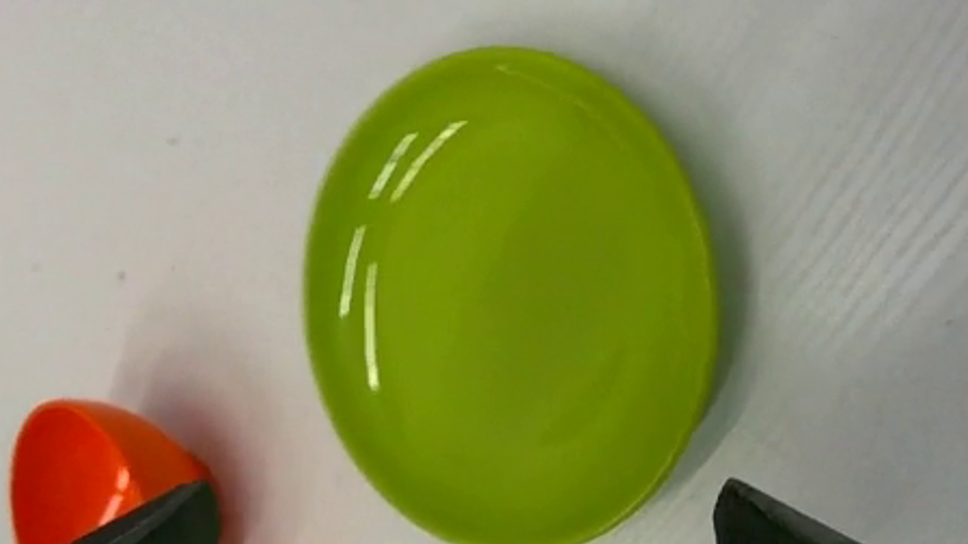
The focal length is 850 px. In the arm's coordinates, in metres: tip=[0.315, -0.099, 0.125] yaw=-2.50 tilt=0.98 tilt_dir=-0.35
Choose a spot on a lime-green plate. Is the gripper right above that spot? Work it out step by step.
Lime-green plate: pixel (512, 298)
Spot straight below the gripper: (685, 416)
Gap right in the image ≈ -0.058 m
Gap up in the image ≈ 0.029 m
Image right, in the arm's axes = (cos(yaw), sin(yaw)) = (cos(-2.50), sin(-2.50)) = (-0.801, -0.598)
Image up, in the arm's axes = (-sin(yaw), cos(yaw)) = (0.598, -0.801)
Move = gap right · image right + gap up · image up = -0.058 · (-0.801, -0.598) + 0.029 · (0.598, -0.801) = (0.064, 0.011) m
Goal = tip + move = (0.315, -0.099) + (0.064, 0.011) = (0.379, -0.088) m
Distance to move = √(0.064² + 0.011²) = 0.065 m
Lined up (within 0.02 m)? 0.065 ≥ 0.02, so no
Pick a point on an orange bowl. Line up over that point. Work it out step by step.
Orange bowl: pixel (85, 471)
Spot straight below the gripper: (685, 416)
Gap right in the image ≈ -0.268 m
Gap up in the image ≈ -0.048 m
Image right, in the arm's axes = (cos(yaw), sin(yaw)) = (cos(-2.50), sin(-2.50)) = (-0.801, -0.598)
Image up, in the arm's axes = (-sin(yaw), cos(yaw)) = (0.598, -0.801)
Move = gap right · image right + gap up · image up = -0.268 · (-0.801, -0.598) + (-0.048) · (0.598, -0.801) = (0.186, 0.199) m
Goal = tip + move = (0.315, -0.099) + (0.186, 0.199) = (0.501, 0.100) m
Distance to move = √(0.186² + 0.199²) = 0.272 m
Lined up before moving (within 0.02 m)? 0.272 ≥ 0.02, so no
